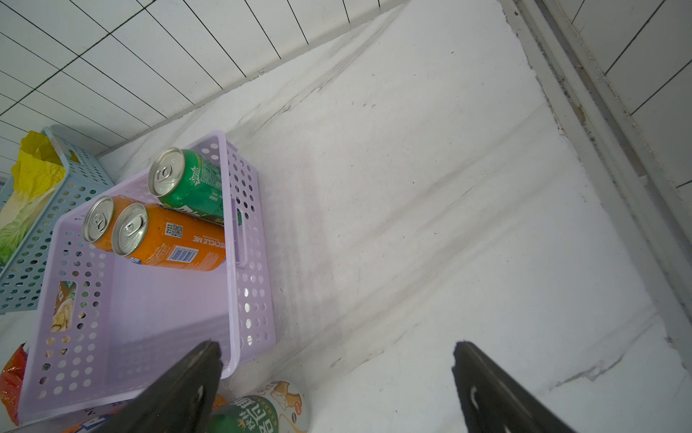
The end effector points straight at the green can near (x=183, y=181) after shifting 6 in left and 0 in up.
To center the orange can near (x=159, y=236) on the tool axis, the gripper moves 8 in left and 2 in down.
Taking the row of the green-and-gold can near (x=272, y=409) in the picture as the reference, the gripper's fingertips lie above it.
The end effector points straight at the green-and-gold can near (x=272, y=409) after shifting 2 in left and 6 in down.
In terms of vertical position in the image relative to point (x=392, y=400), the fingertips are further up.
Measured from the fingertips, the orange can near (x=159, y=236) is 10 in away.
